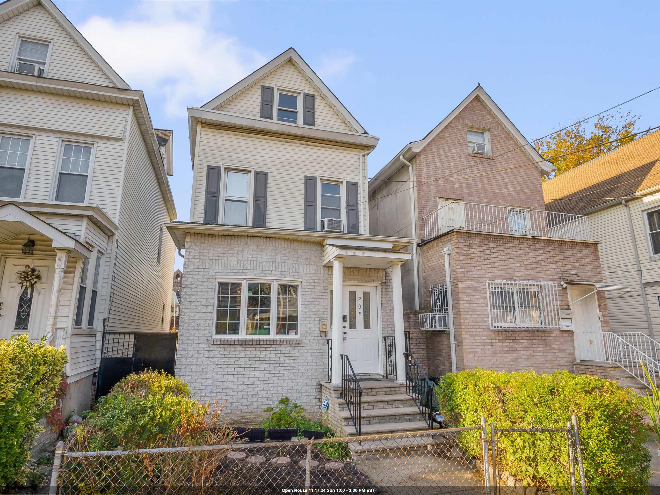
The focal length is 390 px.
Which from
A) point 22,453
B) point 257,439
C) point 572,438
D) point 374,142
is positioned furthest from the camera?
point 374,142

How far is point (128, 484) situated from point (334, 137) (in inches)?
357

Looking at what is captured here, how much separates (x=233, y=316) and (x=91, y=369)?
320 centimetres

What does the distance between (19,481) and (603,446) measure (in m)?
6.74

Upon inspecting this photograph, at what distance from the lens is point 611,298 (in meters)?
13.5

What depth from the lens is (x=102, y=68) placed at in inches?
397

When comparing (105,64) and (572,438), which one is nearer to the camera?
(572,438)

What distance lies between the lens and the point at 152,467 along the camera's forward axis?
3844mm

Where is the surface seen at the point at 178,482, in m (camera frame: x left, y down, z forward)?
(1.58, 2.45, 4.03)

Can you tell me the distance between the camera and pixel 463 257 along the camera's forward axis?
10.1 metres

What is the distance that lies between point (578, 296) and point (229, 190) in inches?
413

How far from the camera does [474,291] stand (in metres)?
10.0

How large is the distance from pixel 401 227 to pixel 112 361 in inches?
365

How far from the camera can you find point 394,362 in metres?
9.47

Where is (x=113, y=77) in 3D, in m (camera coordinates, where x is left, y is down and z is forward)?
(5.67, -4.46, 10.08)

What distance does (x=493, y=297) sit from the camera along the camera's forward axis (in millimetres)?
10200

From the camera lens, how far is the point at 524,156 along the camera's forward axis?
14.0m

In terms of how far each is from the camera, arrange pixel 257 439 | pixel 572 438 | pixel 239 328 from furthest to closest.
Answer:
pixel 239 328
pixel 257 439
pixel 572 438

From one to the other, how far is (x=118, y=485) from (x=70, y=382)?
411 centimetres

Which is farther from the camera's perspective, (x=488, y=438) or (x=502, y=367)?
(x=502, y=367)

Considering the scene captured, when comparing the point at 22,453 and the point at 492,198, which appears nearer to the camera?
the point at 22,453

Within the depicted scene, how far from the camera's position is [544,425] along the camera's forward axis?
16.8 ft

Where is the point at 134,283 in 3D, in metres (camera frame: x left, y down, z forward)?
(6.19, 1.13, 12.19)
